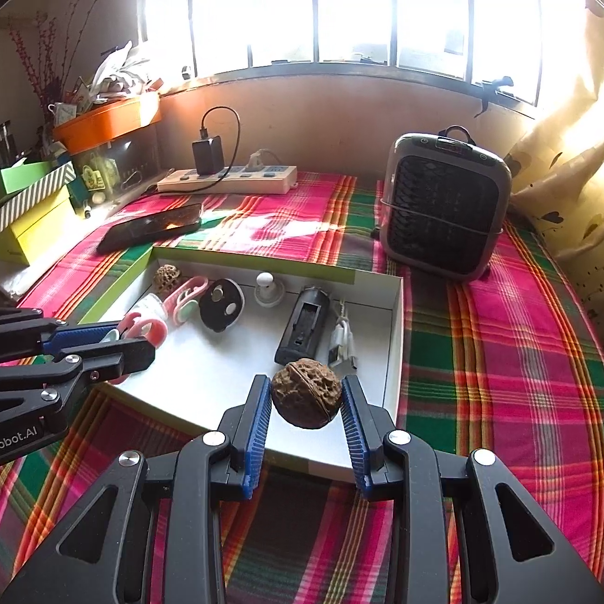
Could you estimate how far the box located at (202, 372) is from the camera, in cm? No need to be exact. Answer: 20 cm
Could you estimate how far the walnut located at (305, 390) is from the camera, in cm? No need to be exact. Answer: 11 cm
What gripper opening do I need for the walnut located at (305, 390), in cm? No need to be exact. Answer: 3 cm
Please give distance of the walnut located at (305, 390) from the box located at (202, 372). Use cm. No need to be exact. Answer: 12 cm
